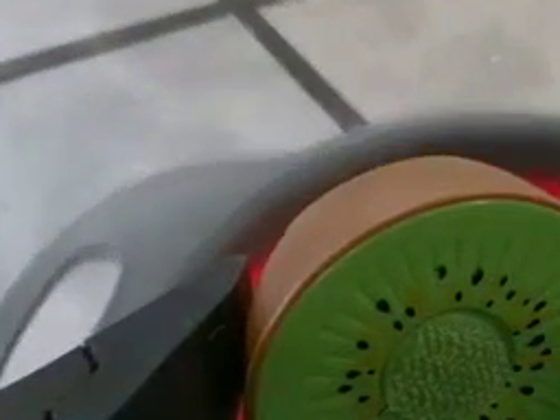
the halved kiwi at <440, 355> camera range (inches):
3.3
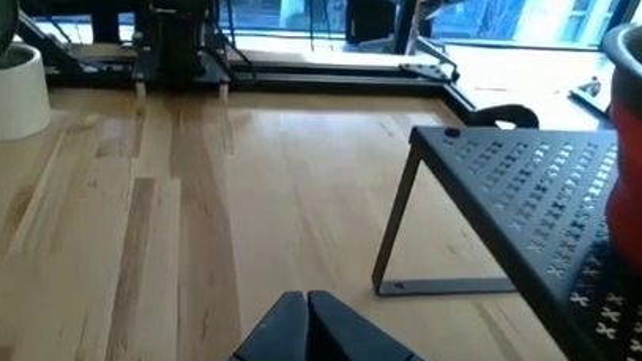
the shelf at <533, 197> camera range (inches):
10.7
